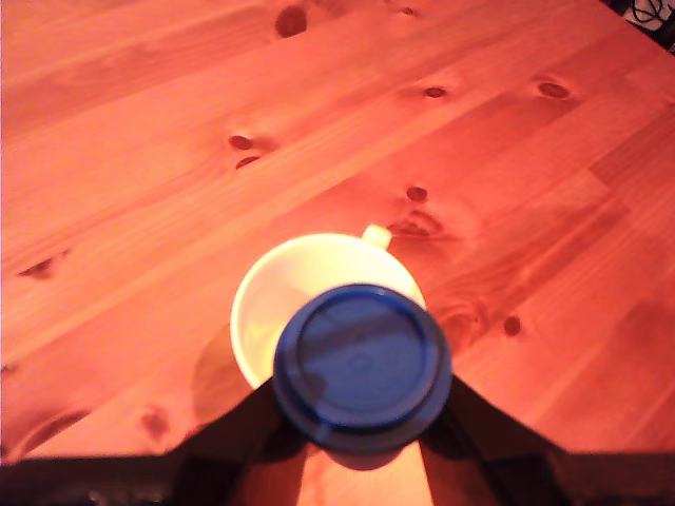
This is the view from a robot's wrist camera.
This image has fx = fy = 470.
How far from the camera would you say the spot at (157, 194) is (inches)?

12.0in.

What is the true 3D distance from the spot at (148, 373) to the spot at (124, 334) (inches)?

1.0in.

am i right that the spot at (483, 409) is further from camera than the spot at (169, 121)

No.

